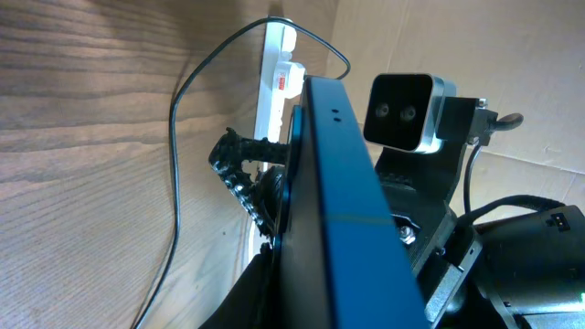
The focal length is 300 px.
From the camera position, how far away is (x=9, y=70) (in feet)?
0.499

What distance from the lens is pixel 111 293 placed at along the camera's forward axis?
0.261 meters

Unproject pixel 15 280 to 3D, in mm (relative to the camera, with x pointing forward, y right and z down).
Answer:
(182, -172, 71)

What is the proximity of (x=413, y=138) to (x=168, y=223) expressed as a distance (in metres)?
0.266

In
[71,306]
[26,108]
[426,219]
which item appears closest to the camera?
[426,219]

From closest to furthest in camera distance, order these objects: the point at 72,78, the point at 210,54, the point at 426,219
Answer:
1. the point at 426,219
2. the point at 72,78
3. the point at 210,54

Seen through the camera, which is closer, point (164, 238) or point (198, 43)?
point (198, 43)

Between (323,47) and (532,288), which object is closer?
(532,288)

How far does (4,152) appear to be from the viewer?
15.8 centimetres

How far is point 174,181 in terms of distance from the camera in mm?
308

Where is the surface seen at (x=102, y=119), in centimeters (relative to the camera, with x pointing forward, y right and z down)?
(21.0, -13.7, -3.3)

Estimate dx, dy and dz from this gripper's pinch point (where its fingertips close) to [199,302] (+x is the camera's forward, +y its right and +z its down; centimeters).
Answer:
(34.4, -14.0, 17.0)

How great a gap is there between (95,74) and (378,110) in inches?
7.33

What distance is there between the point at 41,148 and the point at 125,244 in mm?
120

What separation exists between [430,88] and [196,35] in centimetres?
22.6

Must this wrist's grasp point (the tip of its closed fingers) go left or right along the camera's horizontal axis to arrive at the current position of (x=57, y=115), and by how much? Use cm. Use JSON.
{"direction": "left", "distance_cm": 14.5}

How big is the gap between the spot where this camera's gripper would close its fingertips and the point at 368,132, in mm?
110

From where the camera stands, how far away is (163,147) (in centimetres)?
27.9

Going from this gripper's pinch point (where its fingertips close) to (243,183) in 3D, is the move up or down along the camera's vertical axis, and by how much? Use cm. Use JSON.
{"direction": "up", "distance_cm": 2.5}

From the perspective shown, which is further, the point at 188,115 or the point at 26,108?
the point at 188,115

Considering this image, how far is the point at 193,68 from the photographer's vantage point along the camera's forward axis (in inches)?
11.46

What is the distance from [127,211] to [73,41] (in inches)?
5.51

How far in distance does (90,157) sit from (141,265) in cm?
13.4

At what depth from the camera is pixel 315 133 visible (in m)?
0.067

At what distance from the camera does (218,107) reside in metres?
0.353

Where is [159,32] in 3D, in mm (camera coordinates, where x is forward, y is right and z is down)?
(239, -110, -108)

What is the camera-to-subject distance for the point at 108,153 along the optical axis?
0.222m
